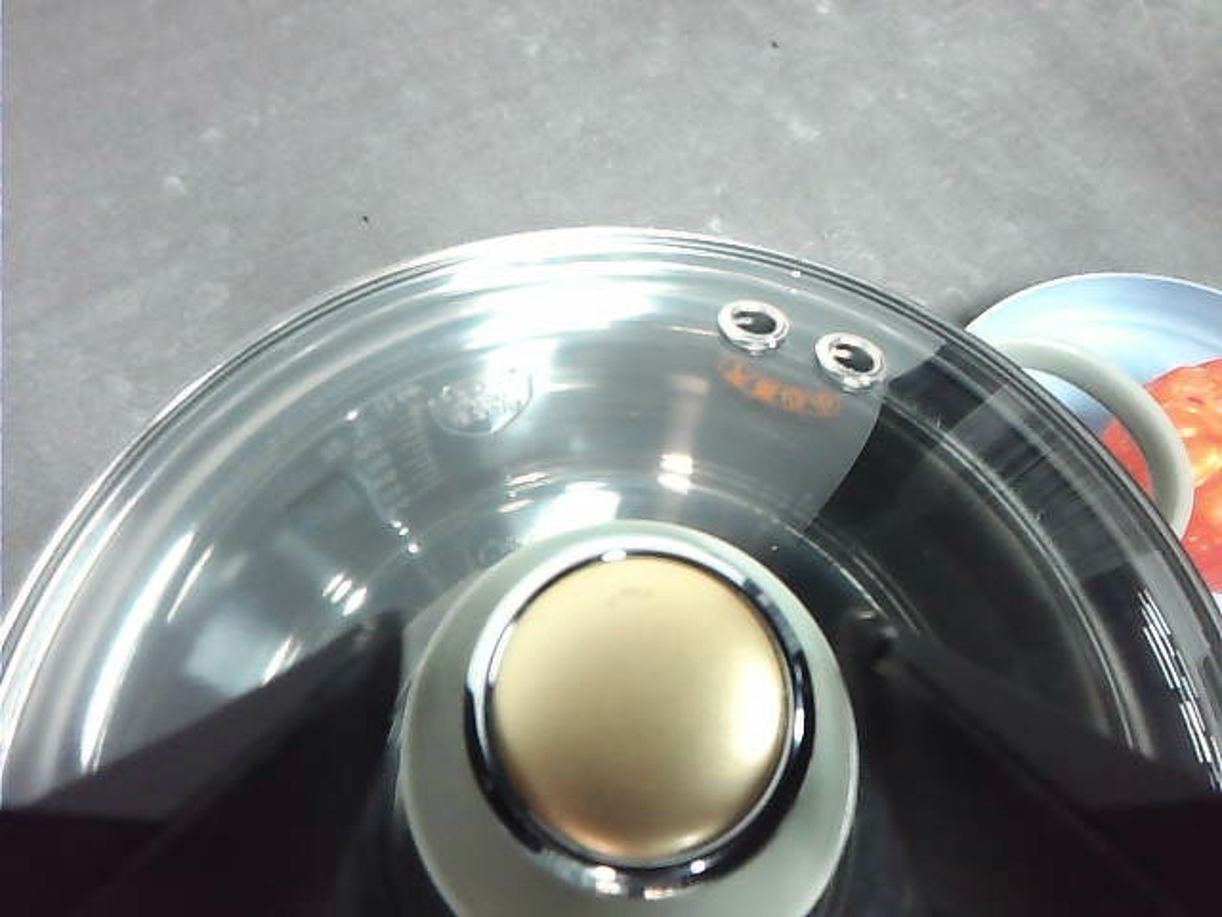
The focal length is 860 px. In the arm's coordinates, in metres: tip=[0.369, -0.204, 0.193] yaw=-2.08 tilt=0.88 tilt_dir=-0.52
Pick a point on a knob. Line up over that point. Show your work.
Knob: at (640, 719)
Where the gripper would land: (624, 634)
Offset right in the image ≈ 0.002 m
Offset up in the image ≈ -0.015 m
Image right, in the arm's axes = (cos(yaw), sin(yaw)) = (cos(-2.08), sin(-2.08)) = (-0.487, -0.873)
Image up, in the arm's axes = (-sin(yaw), cos(yaw)) = (0.873, -0.487)
Move = offset right × image right + offset up × image up = 0.002 × (-0.487, -0.873) + (-0.015) × (0.873, -0.487) = (-0.014, 0.006) m
New position = tip + move = (0.369, -0.204) + (-0.014, 0.006) = (0.355, -0.198) m
Length of the move = √((-0.014)² + 0.006²) = 0.015 m
Lined up already (within 0.02 m)? 0.015 < 0.02, so yes
